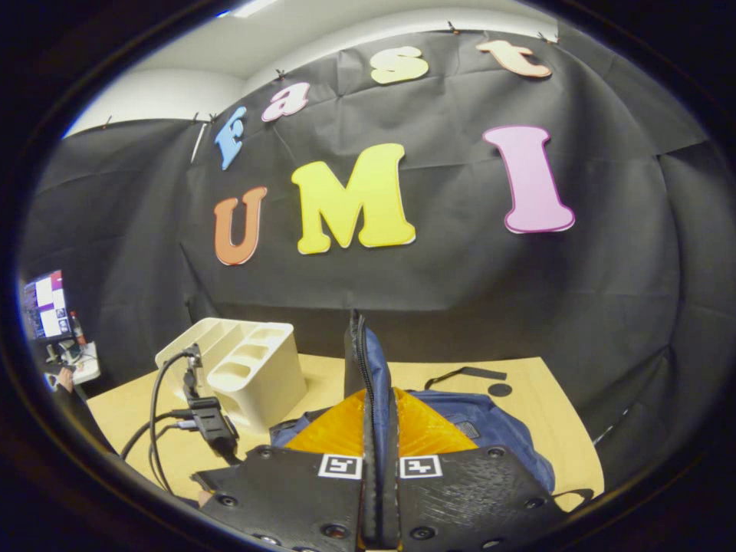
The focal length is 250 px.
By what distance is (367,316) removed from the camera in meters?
0.641

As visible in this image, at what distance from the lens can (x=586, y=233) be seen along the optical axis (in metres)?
0.375

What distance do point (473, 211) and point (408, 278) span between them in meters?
0.242

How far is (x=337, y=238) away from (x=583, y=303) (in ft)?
2.204

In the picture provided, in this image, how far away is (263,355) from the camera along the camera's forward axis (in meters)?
0.457

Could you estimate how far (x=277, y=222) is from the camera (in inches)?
29.24

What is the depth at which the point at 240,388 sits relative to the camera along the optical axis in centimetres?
33.0

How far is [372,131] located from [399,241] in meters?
0.391

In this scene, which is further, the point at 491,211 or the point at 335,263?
the point at 335,263

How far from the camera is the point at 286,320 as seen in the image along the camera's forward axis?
748mm

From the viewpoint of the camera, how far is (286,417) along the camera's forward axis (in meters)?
0.421

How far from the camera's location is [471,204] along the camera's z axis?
1.645ft

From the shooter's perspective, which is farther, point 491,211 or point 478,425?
point 491,211

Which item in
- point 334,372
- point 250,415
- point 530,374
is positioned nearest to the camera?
point 250,415

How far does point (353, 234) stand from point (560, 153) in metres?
0.583

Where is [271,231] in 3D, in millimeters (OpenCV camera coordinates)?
(-320, -166, 754)

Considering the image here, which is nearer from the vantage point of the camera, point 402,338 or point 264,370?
point 264,370

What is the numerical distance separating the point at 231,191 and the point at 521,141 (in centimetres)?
102.6

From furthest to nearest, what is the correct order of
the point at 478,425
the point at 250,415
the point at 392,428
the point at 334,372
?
the point at 334,372 > the point at 250,415 > the point at 478,425 > the point at 392,428

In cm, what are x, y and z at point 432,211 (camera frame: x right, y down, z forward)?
(15.0, -17.6, 54.9)

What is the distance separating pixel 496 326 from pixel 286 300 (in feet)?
2.013

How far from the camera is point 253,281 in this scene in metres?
0.799

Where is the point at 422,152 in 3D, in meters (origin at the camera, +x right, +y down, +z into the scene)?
(0.135, -0.363, 0.542)
